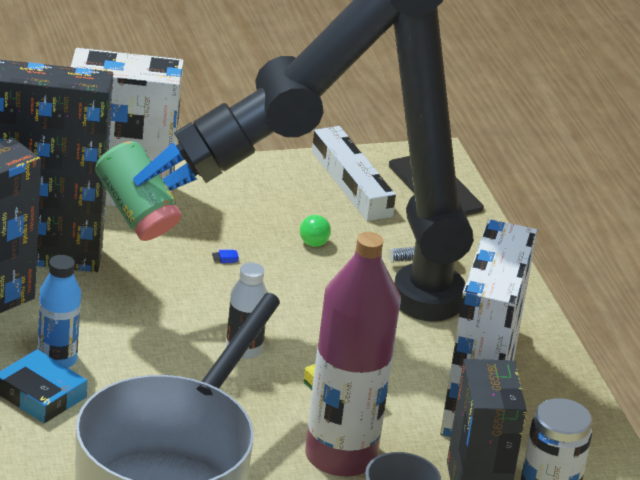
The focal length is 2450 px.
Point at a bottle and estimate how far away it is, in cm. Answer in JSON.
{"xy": [60, 312], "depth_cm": 296.0}
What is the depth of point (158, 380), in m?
2.83
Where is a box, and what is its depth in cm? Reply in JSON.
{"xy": [353, 173], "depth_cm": 337.4}
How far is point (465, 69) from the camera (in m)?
5.44
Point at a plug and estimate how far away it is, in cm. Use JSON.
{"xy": [226, 256], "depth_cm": 322.7}
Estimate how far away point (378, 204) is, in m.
3.34
